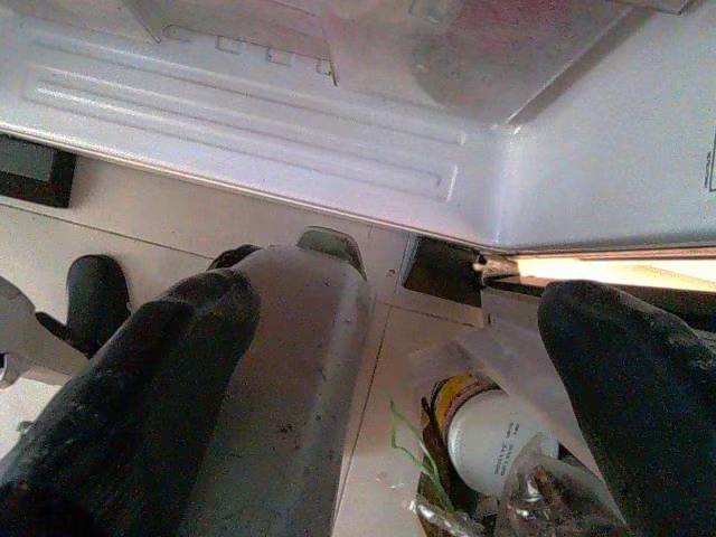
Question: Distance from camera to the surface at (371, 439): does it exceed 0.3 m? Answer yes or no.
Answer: Yes

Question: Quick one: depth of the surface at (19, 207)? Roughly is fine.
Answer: About 57 cm.

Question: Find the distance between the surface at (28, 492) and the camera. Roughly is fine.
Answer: The depth is 5 cm.

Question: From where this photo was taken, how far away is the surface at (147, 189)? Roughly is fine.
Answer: About 57 cm.

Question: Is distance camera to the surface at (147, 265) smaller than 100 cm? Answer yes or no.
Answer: Yes

